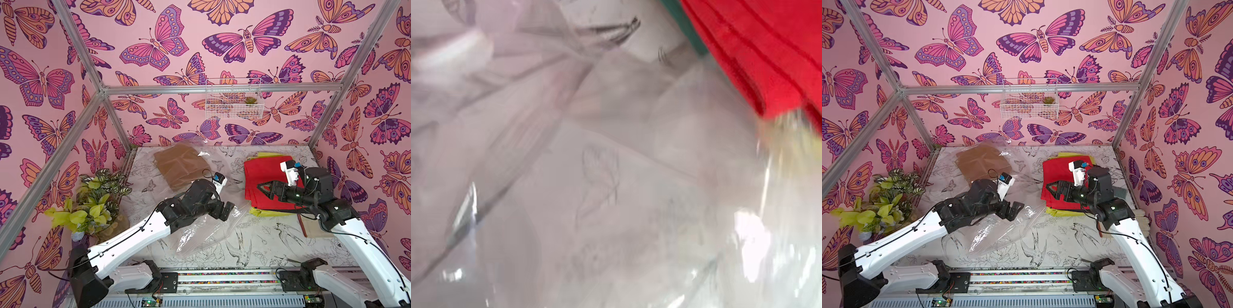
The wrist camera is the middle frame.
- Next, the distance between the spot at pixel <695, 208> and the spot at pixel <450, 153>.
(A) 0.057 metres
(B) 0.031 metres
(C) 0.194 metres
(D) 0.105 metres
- (C)
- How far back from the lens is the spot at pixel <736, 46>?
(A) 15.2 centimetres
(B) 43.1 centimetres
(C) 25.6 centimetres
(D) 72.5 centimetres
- (C)
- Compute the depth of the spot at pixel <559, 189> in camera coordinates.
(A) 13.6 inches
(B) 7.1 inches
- (A)
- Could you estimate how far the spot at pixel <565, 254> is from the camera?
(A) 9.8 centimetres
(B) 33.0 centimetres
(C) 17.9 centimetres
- (B)
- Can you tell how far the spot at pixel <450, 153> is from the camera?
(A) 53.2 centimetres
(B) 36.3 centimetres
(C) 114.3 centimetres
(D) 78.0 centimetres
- (B)
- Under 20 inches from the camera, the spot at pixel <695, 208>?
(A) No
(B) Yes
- (B)
